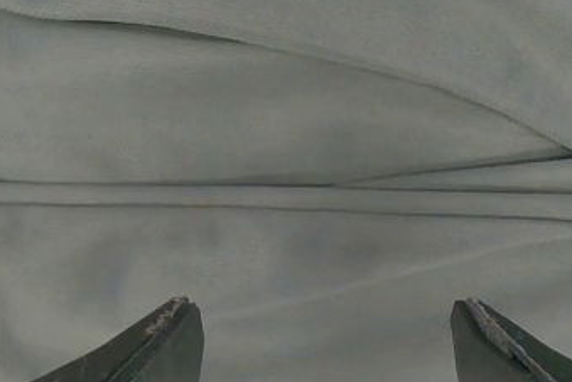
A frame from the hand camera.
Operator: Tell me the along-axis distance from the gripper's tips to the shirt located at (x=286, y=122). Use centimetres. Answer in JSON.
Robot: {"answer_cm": 7.7}
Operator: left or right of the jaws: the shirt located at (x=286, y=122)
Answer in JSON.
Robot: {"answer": "left"}
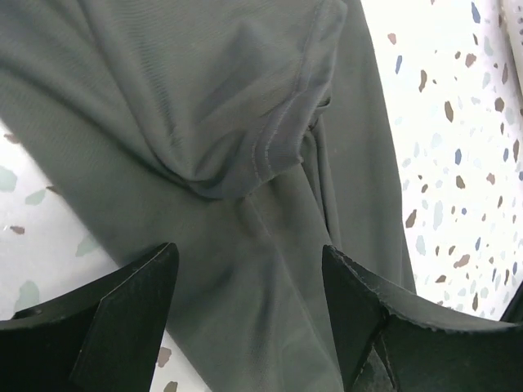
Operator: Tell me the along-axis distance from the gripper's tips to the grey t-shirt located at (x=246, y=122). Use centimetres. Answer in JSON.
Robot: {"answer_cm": 6.1}
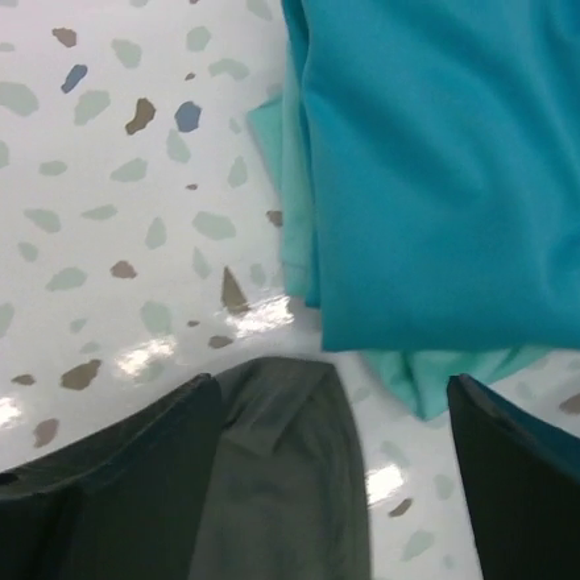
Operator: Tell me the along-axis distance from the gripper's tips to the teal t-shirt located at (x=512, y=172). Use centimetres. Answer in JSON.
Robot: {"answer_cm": 10.2}
